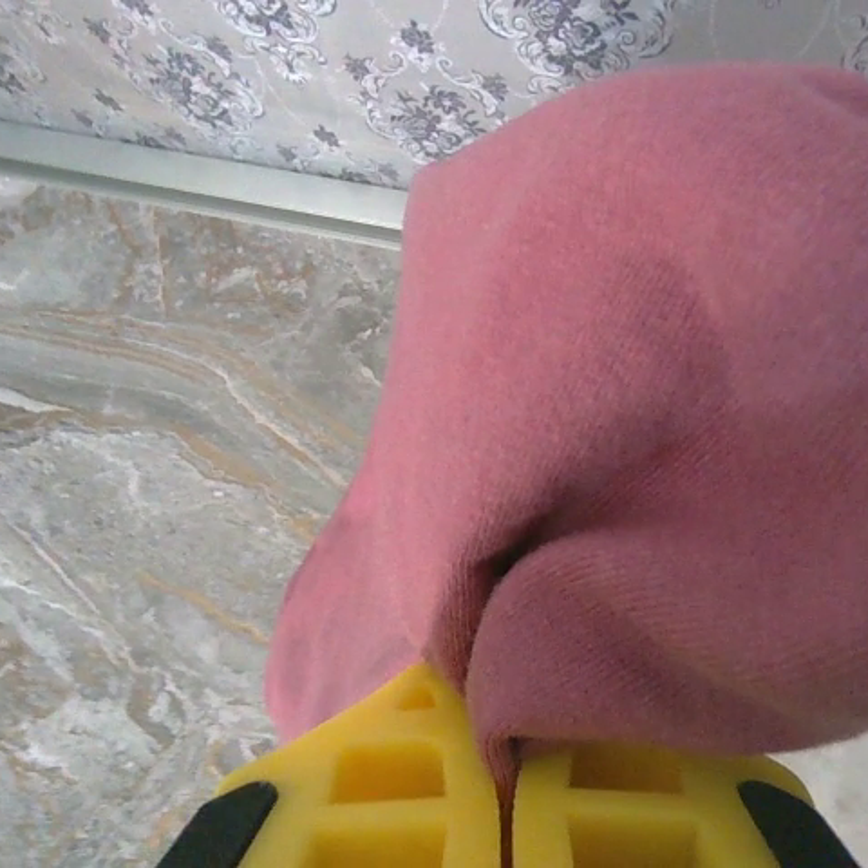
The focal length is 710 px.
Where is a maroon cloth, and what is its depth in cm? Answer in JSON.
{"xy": [713, 480], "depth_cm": 6.6}
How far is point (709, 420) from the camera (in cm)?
6.6
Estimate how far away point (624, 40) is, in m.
0.229
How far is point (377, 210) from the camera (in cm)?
33.0
